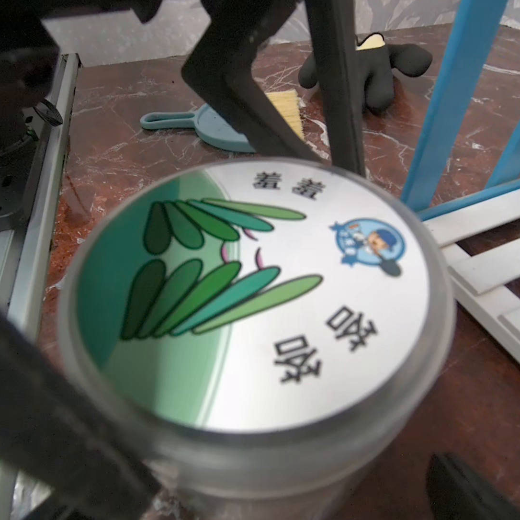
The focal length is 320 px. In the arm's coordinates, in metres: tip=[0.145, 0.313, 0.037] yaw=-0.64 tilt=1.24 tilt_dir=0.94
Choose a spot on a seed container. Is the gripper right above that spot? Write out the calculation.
Seed container: at (254, 300)
Where the gripper would land: (276, 465)
Error right in the picture ≈ -0.003 m
Error up in the picture ≈ 0.011 m
Picture right, in the arm's axes = (cos(yaw), sin(yaw)) = (cos(-0.64), sin(-0.64)) = (0.802, -0.597)
Picture up, in the arm's axes = (-sin(yaw), cos(yaw)) = (0.597, 0.802)
Move = error right × picture right + error up × picture up = -0.003 × (0.802, -0.597) + 0.011 × (0.597, 0.802) = (0.004, 0.011) m
Target = tip + move = (0.145, 0.313) + (0.004, 0.011) = (0.149, 0.324) m
Length of the move = √(0.004² + 0.011²) = 0.012 m
Lined up (within 0.02 m)? 0.012 < 0.02, so yes
